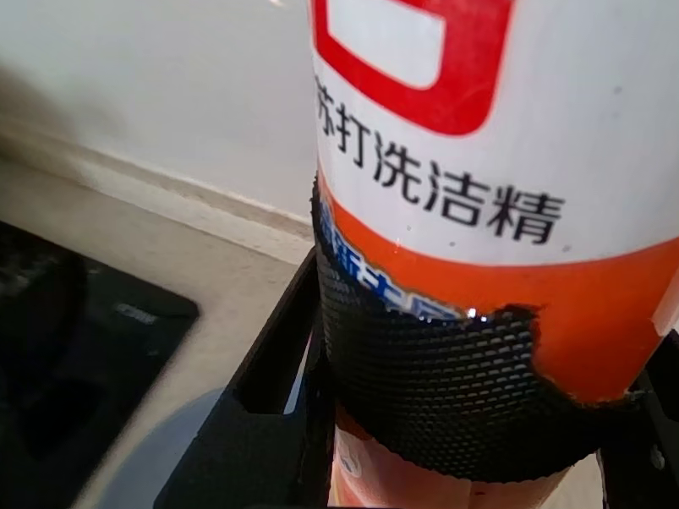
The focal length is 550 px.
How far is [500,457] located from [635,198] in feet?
0.16

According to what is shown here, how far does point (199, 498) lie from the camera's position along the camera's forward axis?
0.07 meters

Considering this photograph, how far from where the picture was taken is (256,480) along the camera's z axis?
2.99 inches

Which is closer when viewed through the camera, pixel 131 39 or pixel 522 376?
pixel 522 376

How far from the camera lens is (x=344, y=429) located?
3.96 inches

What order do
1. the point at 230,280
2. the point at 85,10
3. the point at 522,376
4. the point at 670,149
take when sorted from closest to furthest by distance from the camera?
1. the point at 670,149
2. the point at 522,376
3. the point at 85,10
4. the point at 230,280

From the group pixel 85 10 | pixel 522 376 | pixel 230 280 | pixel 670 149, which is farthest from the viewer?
pixel 230 280

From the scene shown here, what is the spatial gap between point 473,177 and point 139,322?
360 millimetres

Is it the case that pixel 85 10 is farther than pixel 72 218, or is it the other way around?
pixel 72 218

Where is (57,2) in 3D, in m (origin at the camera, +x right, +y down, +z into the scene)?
(-0.140, -0.126, 0.298)

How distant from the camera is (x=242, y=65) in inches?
10.75

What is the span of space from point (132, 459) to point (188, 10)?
0.778 feet

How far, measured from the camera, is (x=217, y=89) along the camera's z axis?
29.7 cm

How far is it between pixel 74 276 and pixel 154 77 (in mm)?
168

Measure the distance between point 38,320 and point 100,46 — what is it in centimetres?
19.1

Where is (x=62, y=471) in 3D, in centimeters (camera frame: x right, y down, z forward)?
(-16.1, 12.7, 33.5)

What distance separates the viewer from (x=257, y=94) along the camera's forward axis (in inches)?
11.25

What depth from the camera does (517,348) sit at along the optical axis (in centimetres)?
6.7

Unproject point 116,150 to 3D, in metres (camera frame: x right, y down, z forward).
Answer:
(-0.153, -0.072, 0.405)

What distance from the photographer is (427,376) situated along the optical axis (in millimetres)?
75

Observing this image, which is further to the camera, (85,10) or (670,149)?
(85,10)

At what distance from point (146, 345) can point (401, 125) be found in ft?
1.14

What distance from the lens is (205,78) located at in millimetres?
295
